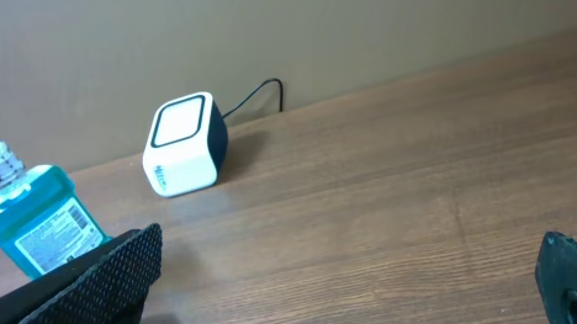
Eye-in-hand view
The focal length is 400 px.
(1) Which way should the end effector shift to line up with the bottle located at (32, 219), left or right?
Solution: Left.
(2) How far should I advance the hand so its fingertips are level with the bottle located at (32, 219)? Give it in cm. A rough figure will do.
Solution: Approx. 20 centimeters.
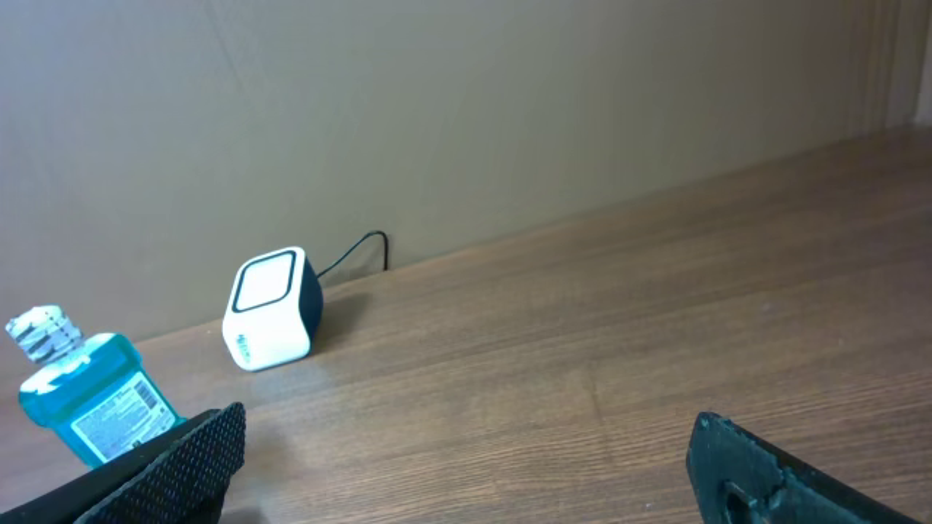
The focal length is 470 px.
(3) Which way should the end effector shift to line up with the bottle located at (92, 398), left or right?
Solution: Left.
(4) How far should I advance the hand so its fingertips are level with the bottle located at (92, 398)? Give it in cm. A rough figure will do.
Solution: Approx. 20 centimeters.
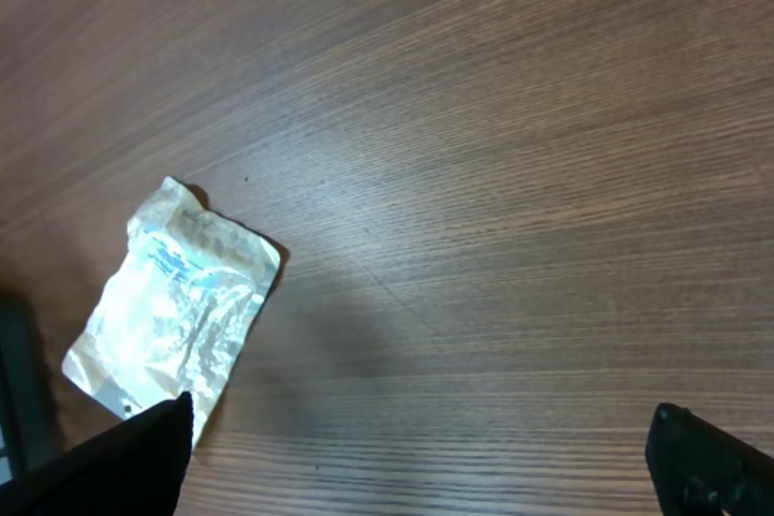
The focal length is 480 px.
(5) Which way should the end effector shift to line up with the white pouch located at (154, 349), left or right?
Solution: Left.
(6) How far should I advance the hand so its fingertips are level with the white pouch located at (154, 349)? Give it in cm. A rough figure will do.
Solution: Approx. 25 centimeters.
